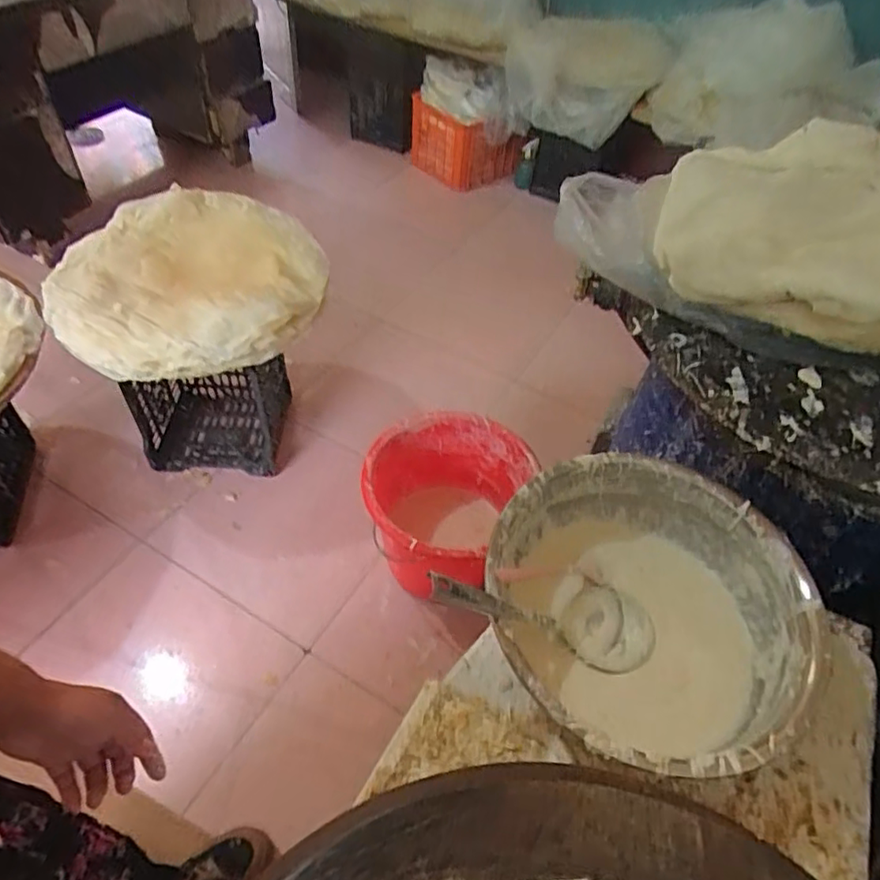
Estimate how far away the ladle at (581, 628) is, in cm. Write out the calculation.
Edge pixels: (430, 572), (644, 664)
Real size ≈ 27.2 cm
Apparent size = √((644 - 430)² + (664 - 572)²) = 233 px
Focal length ≈ 630 px
Depth = focal length · real size / apparent size = 630 · 27.2 / 233 = 73.5 cm
